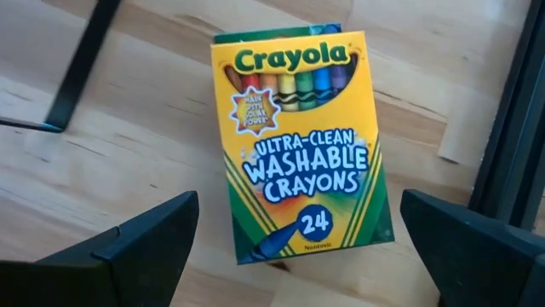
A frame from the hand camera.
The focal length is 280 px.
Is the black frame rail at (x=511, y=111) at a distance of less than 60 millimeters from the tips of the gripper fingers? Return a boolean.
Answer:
false
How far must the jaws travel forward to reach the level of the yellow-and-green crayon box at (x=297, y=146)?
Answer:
22 millimeters
